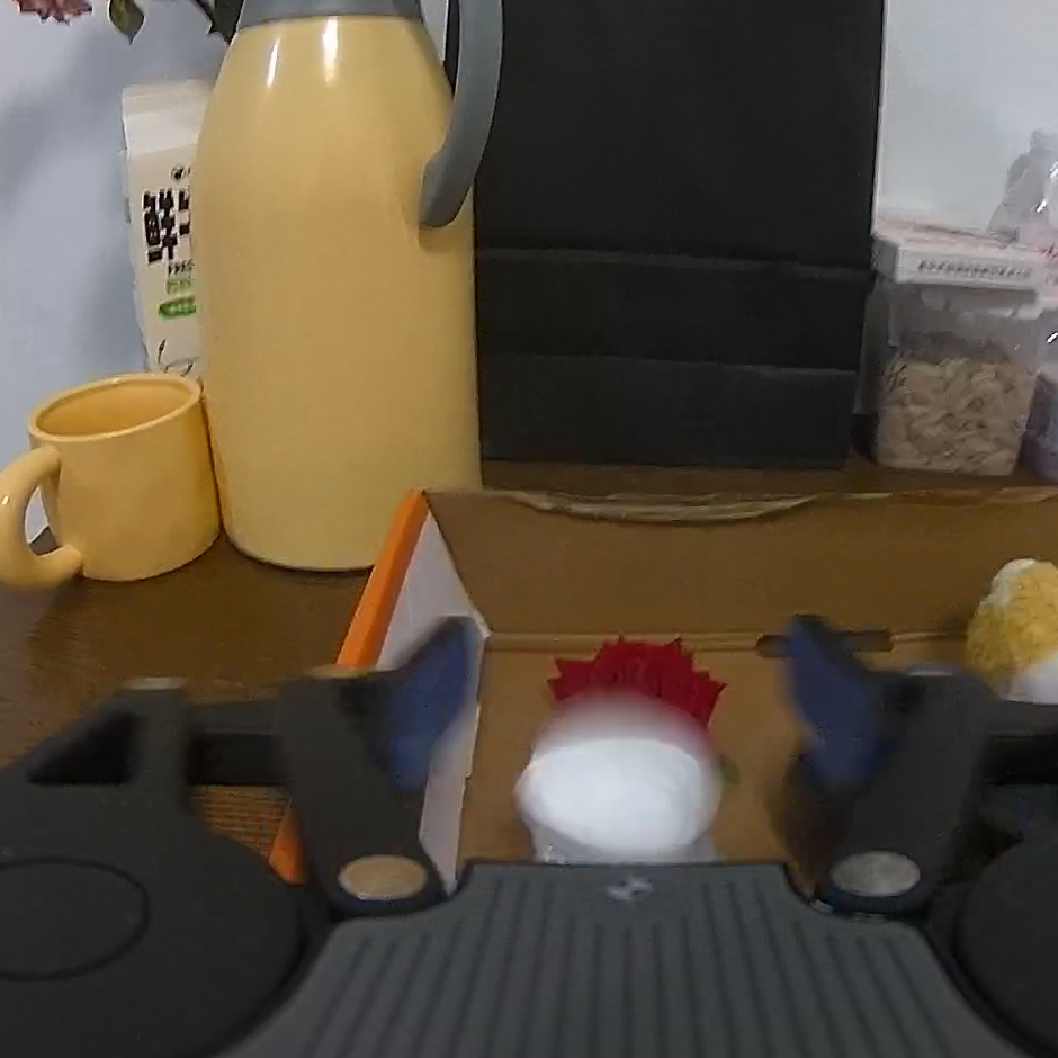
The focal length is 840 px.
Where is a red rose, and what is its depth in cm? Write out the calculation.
Pixel: (638, 677)
Opposite edges: (556, 662), (723, 691)
Apparent span = √((723 - 556)² + (691 - 662)²) = 169 px
True span ≈ 5.7 cm
Depth = focal length · true span / apparent span = 840 · 5.7 / 169 = 28.3 cm
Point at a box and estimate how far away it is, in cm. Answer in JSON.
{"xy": [794, 519], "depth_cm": 31.4}
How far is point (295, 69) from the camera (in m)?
0.311
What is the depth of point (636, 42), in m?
0.441
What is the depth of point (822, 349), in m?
0.490
